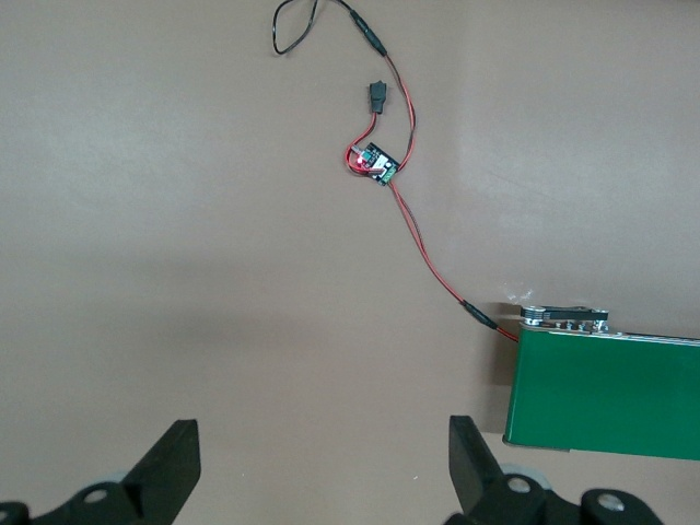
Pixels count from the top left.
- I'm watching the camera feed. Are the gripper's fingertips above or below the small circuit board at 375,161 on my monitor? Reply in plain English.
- In the photo, the gripper's fingertips are below the small circuit board at 375,161.
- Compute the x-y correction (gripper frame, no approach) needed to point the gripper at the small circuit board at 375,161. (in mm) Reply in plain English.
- Go 38 mm to the right and 165 mm up.
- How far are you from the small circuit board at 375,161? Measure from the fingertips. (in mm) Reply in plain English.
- Estimated at 433 mm.
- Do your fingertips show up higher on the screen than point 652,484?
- Yes.
